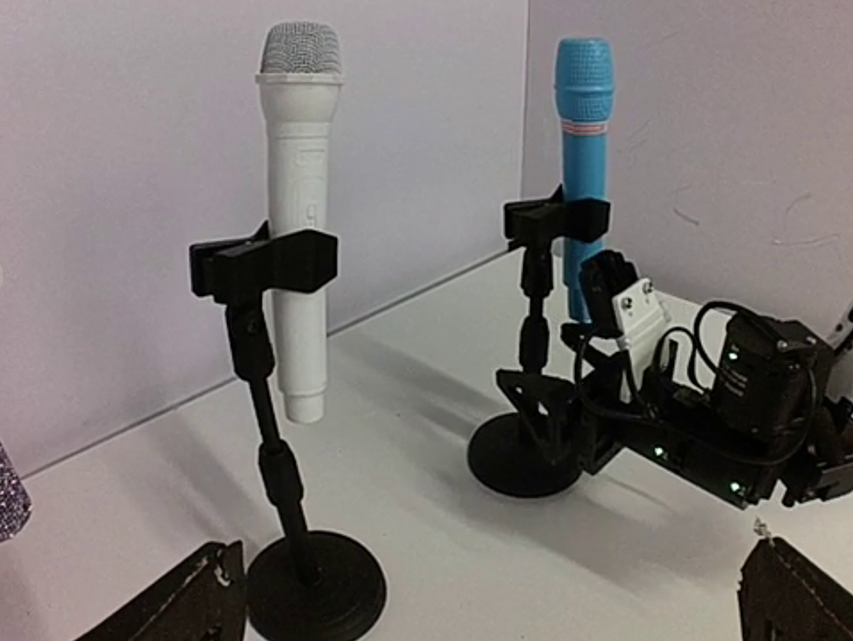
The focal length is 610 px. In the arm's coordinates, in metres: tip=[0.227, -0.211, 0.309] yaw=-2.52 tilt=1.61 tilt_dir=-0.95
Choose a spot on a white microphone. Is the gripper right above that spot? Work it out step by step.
White microphone: pixel (300, 77)
Where the gripper would land: below the picture
Gap right in the picture ≈ -0.100 m
Gap up in the picture ≈ 0.241 m
Picture right, in the arm's axes = (cos(yaw), sin(yaw)) = (cos(-2.52), sin(-2.52)) = (-0.813, -0.582)
Picture up, in the arm's axes = (-sin(yaw), cos(yaw)) = (0.582, -0.813)
Move = gap right × picture right + gap up × picture up = -0.100 × (-0.813, -0.582) + 0.241 × (0.582, -0.813) = (0.222, -0.138) m
Target = tip + move = (0.227, -0.211) + (0.222, -0.138) = (0.449, -0.349) m
Length of the move = √(0.222² + (-0.138)²) = 0.261 m
Lined up (within 0.02 m)? 0.261 ≥ 0.02, so no
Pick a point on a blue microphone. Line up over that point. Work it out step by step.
Blue microphone: pixel (586, 75)
Where the gripper would land: below the picture
Gap right in the picture ≈ 0.065 m
Gap up in the picture ≈ 0.372 m
Picture right, in the arm's axes = (cos(yaw), sin(yaw)) = (cos(-2.52), sin(-2.52)) = (-0.813, -0.582)
Picture up, in the arm's axes = (-sin(yaw), cos(yaw)) = (0.582, -0.813)
Move = gap right × picture right + gap up × picture up = 0.065 × (-0.813, -0.582) + 0.372 × (0.582, -0.813) = (0.164, -0.340) m
Target = tip + move = (0.227, -0.211) + (0.164, -0.340) = (0.391, -0.551) m
Length of the move = √(0.164² + (-0.340)²) = 0.377 m
Already lined up (within 0.02 m)? 0.377 ≥ 0.02, so no
